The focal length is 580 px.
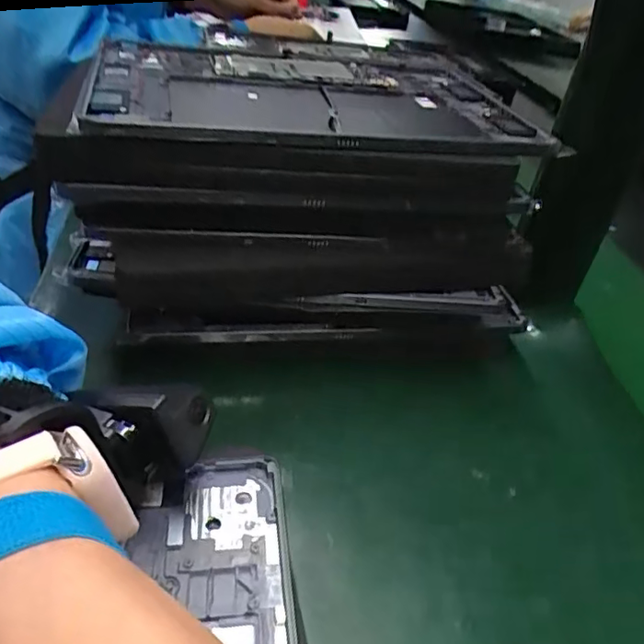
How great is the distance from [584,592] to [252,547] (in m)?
0.16

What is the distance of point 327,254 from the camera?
339 millimetres

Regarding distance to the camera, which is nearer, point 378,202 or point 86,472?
point 86,472

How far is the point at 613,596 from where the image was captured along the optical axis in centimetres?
27.5

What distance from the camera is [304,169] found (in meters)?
0.29

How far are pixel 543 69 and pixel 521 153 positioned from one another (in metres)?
0.61

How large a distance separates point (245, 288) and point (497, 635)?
206 mm

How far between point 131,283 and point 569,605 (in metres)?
0.27

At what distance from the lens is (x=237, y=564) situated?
0.23m

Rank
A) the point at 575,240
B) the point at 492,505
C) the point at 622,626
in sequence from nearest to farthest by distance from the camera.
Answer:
the point at 622,626, the point at 492,505, the point at 575,240

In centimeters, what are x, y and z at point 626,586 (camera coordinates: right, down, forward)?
(14.8, 12.8, 28.1)

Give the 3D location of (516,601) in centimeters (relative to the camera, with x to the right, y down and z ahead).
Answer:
(9.0, 12.9, 26.6)

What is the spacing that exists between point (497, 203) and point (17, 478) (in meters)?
0.27

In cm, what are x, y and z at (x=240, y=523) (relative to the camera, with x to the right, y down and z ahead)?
(-3.5, 8.6, 24.8)

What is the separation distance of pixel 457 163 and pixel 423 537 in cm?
19.5

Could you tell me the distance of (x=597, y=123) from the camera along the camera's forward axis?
39.9 centimetres

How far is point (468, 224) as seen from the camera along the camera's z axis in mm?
334

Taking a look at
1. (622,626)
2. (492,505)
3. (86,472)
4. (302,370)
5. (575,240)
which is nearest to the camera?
(86,472)

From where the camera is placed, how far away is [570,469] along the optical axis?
1.130ft

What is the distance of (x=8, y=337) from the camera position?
0.22 m

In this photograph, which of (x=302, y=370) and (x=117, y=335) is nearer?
(x=117, y=335)

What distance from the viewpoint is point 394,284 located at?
0.34 metres

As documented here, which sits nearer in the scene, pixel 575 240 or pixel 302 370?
pixel 302 370
